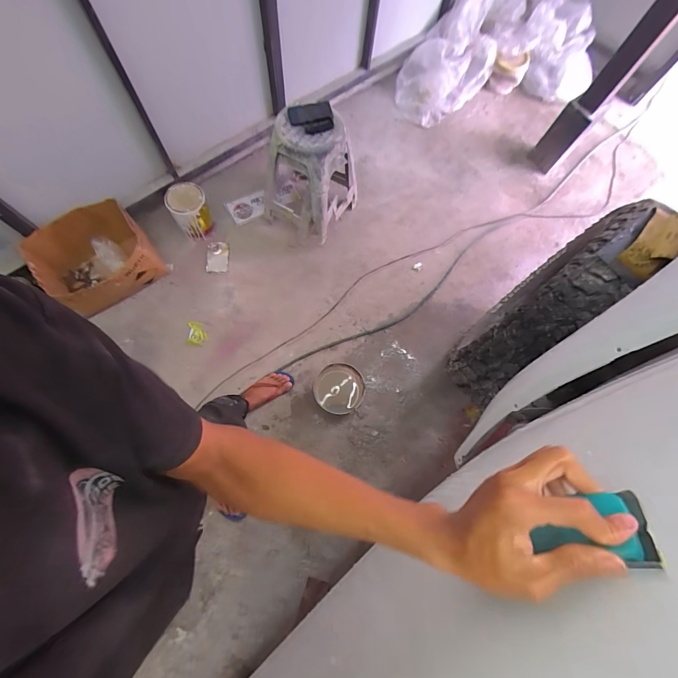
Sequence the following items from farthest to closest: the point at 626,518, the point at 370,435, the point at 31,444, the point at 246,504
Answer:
the point at 370,435, the point at 246,504, the point at 626,518, the point at 31,444

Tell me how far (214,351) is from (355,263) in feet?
2.69

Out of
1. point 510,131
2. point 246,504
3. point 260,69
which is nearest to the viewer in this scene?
point 246,504

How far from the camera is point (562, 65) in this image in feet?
6.69

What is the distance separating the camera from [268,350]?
60.87 inches

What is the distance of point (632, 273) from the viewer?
2.568ft

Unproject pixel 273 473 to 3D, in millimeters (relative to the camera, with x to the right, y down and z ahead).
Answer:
(-70, 144, 357)

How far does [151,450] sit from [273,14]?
1566mm

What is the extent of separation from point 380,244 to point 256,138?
2.944 feet

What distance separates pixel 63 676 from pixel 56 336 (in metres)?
0.22

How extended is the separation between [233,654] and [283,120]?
1998mm

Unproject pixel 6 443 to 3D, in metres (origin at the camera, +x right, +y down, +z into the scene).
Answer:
(-0.178, 0.056, 0.179)

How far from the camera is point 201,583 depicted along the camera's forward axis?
4.139ft

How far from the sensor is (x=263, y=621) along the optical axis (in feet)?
4.02

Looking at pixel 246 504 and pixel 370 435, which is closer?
pixel 246 504

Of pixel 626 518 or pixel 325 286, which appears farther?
pixel 325 286

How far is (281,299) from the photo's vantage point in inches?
66.65

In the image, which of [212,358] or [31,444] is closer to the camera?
[31,444]

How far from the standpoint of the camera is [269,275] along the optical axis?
5.663ft

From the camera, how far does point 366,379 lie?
153.1cm

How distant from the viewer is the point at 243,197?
181.9 cm

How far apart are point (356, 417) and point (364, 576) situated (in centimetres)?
94.9

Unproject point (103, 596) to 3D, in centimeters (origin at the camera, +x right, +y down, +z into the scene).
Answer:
(-17.4, 19.1, 24.7)
